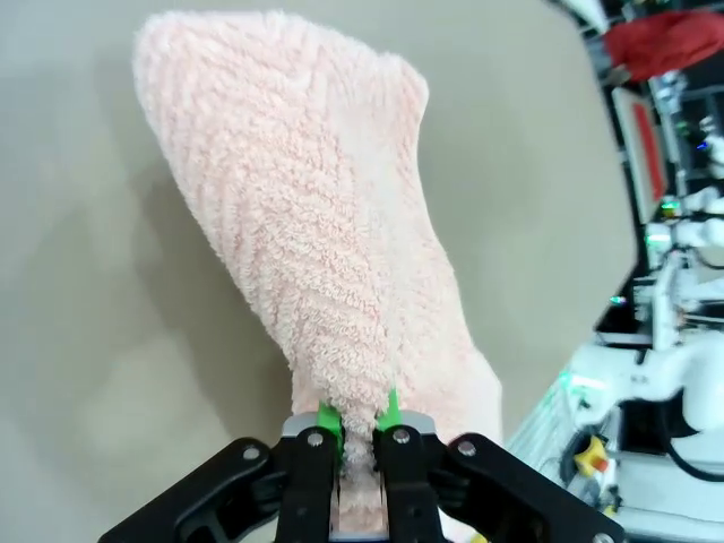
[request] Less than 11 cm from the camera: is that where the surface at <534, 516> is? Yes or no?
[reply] yes
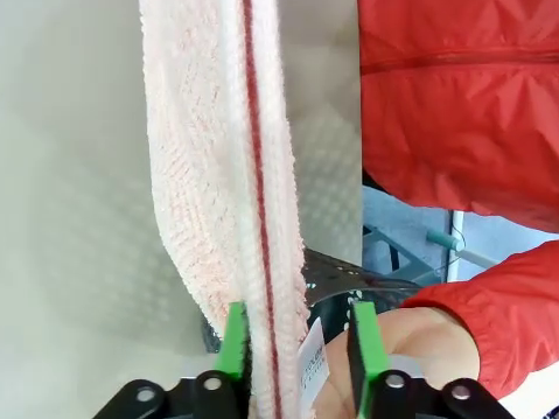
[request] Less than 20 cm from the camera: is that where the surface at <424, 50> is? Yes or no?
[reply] no
